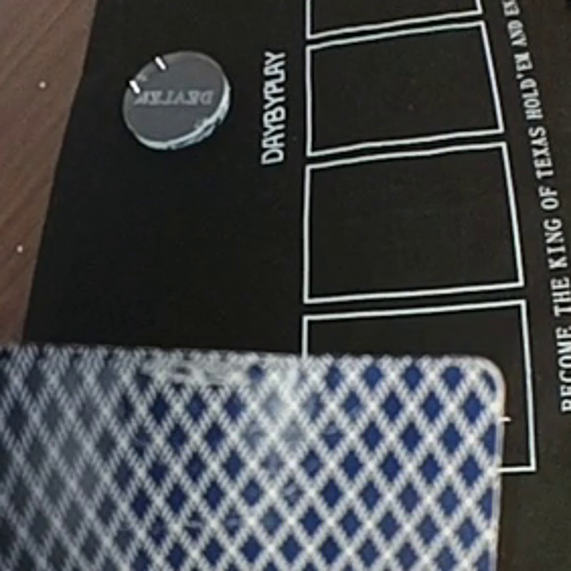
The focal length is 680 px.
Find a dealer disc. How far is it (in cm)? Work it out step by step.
Position in the image: (177, 102)
Edge pixels: (138, 140), (216, 63)
Size in pixels = sqrt((216 - 138)^2 + (140 - 63)^2) = 110 px
True size ≈ 6.0 cm
Depth = focal length * true size / size in pixels = 680 * 6.0 / 110 = 37.1 cm
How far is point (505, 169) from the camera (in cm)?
28.6
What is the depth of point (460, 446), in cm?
6.3
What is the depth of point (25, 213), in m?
0.384
